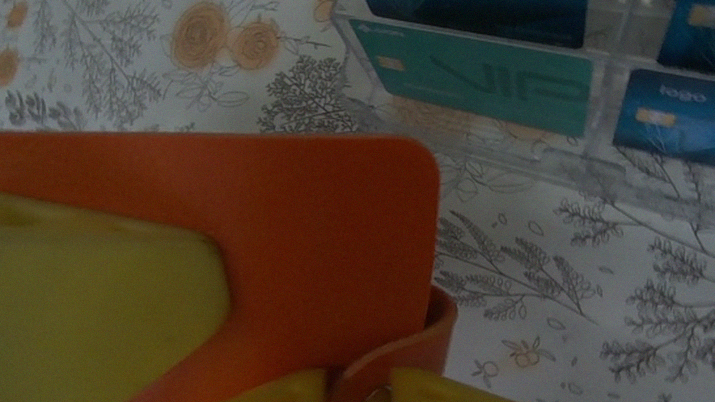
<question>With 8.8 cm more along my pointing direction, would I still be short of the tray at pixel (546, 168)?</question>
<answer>yes</answer>
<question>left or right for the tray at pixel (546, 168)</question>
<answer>right</answer>
